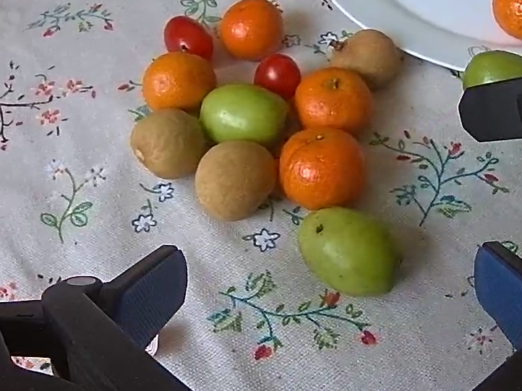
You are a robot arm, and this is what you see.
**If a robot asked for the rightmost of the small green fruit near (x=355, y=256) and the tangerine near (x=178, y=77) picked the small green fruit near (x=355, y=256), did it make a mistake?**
No

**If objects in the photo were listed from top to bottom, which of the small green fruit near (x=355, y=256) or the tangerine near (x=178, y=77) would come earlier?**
The tangerine

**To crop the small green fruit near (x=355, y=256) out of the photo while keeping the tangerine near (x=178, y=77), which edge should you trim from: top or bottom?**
Bottom

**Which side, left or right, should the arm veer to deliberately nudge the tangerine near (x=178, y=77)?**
Left

